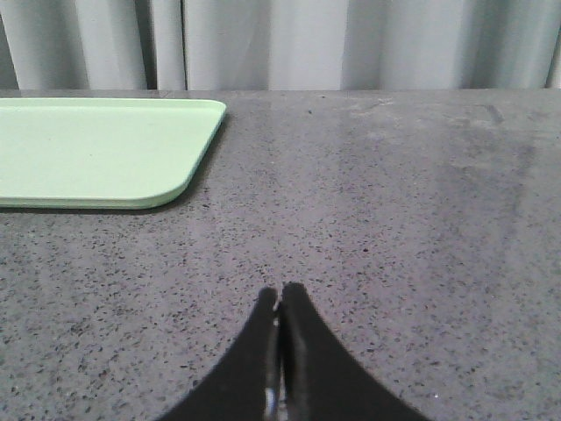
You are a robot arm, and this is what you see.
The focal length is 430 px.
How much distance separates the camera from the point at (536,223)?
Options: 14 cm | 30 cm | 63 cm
30 cm
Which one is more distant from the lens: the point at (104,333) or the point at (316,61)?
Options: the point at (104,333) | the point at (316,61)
the point at (316,61)
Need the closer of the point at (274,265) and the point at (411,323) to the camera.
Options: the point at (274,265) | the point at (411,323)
the point at (411,323)
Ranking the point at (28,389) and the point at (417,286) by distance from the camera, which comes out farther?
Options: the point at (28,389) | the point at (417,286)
the point at (417,286)
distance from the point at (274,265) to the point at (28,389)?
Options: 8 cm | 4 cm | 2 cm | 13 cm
13 cm
